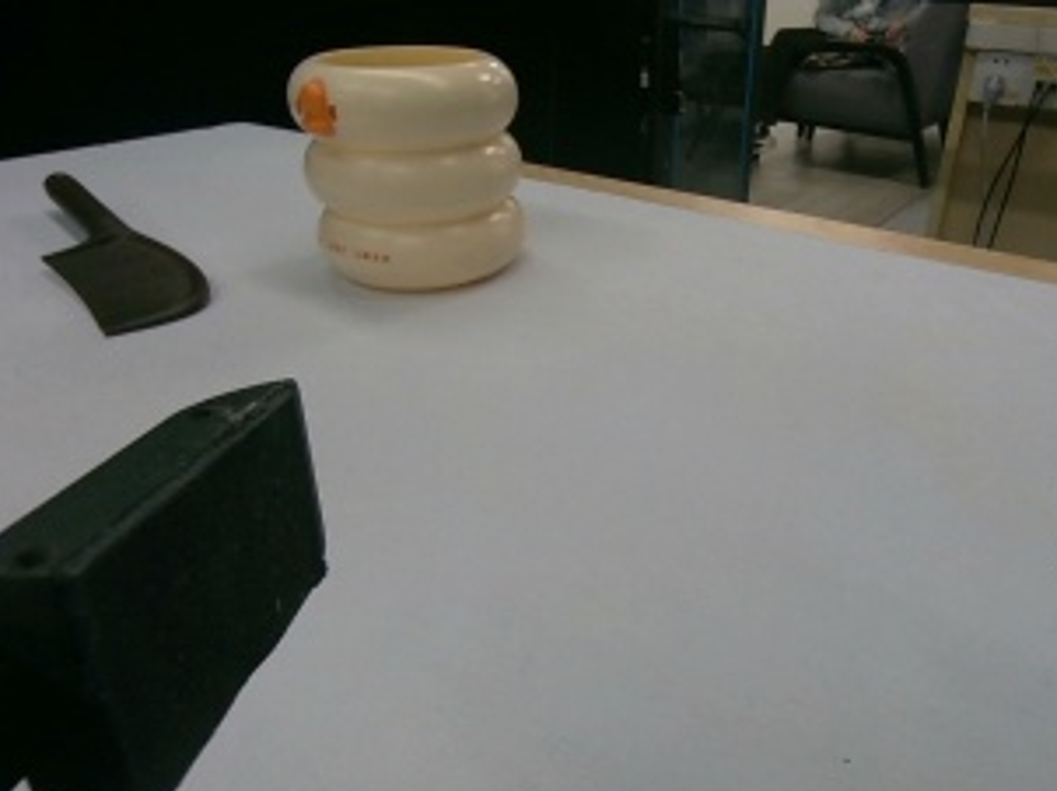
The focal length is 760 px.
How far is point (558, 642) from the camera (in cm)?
18.6
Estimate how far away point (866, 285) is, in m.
0.387
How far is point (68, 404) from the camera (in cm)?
27.6
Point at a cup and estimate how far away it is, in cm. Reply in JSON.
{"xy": [407, 110], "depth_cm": 32.1}
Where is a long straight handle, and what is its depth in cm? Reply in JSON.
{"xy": [71, 197], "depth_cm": 43.4}
